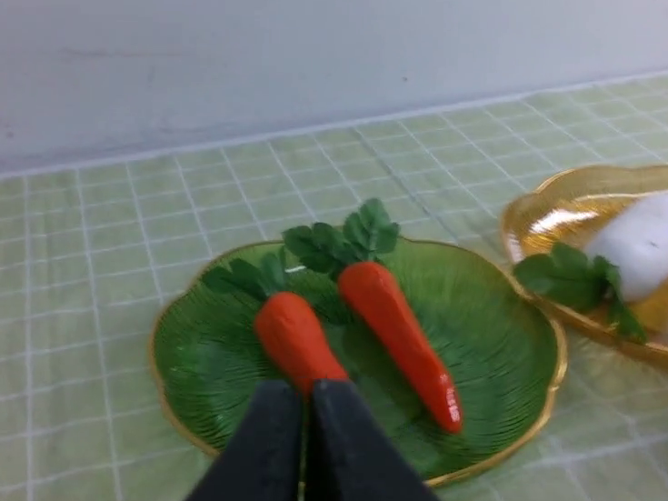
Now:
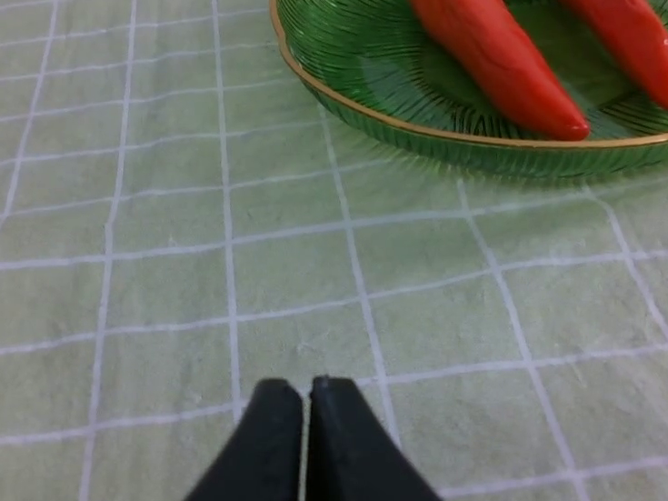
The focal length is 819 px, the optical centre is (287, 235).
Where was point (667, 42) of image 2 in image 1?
[444, 377]
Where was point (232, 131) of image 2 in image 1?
[122, 460]
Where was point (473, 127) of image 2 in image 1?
hidden
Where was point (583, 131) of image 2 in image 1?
hidden
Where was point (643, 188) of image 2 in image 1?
out of view
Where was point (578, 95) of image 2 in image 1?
[386, 414]
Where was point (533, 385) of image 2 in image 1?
out of view
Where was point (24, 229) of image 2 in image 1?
out of view
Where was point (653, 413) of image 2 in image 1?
out of view
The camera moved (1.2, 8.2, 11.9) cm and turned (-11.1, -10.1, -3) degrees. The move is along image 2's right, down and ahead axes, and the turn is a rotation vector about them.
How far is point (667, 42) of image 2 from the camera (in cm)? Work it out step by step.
Match in image 1: (444, 377)
Lens distortion: small
Corrected for the turn = (444, 377) rotated by (11.1, 10.1, 3) degrees = (593, 232)
Shift in y = 232 - 42 = 190 px
Pixels from centre = 232 - 235 = -3 px
Depth = (focal length * move down - pixels from centre * move ahead) / shift = (819 * 8.2 - (-3) * 11.9) / 190 = (6715.8 - (-35.7)) / 190 = 6751.5 / 190 = 35.5 cm
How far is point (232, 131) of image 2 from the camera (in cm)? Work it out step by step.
Match in image 1: (122, 460)
Lens distortion: small
Corrected for the turn = (122, 460) rotated by (11.1, 10.1, 3) degrees = (265, 288)
Shift in y = 288 - 131 = 157 px
Pixels from centre = 288 - 235 = 53 px
Depth = (focal length * move down - pixels from centre * move ahead) / shift = (819 * 8.2 - 53 * 11.9) / 157 = (6715.8 - 630.7) / 157 = 6085.1 / 157 = 38.8 cm
